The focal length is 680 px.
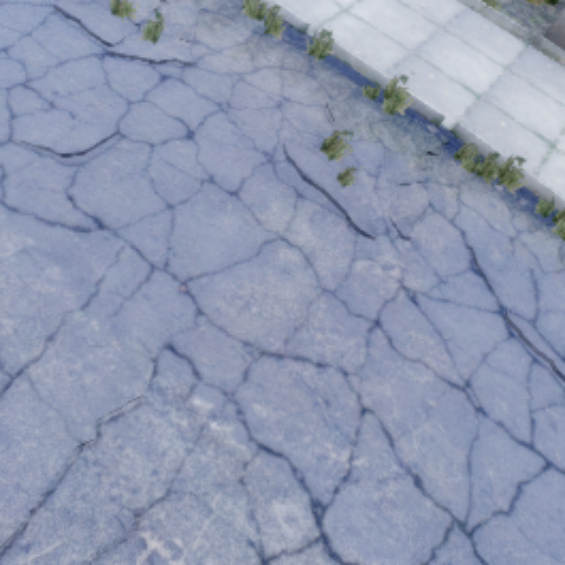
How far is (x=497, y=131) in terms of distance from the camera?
801 centimetres

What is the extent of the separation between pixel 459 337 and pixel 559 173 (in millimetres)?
3093

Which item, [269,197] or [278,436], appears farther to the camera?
[269,197]

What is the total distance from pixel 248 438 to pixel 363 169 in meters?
3.16

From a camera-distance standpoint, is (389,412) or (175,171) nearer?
(389,412)

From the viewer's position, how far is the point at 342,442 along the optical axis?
16.1 feet

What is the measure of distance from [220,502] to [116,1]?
4.99 m

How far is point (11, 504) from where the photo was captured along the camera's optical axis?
383 centimetres

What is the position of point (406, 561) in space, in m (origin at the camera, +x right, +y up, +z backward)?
(0.74, -1.71, -4.60)

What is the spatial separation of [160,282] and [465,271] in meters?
2.86

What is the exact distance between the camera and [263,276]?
18.0ft

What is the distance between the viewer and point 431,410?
5.35 m

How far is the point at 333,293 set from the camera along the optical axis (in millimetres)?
5665

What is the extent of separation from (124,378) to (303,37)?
16.3 ft

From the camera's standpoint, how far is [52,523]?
3863 millimetres

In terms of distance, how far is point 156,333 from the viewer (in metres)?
4.84

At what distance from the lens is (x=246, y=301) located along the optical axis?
5.29 metres

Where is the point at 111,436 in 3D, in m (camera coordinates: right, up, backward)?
(-1.09, -0.94, -4.31)

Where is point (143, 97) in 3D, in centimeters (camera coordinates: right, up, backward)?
(-133, 178, -622)

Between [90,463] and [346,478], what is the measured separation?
170 centimetres

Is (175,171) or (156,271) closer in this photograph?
(156,271)

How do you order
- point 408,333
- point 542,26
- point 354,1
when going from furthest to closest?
point 542,26
point 354,1
point 408,333

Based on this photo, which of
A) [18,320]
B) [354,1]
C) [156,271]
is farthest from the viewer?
[354,1]
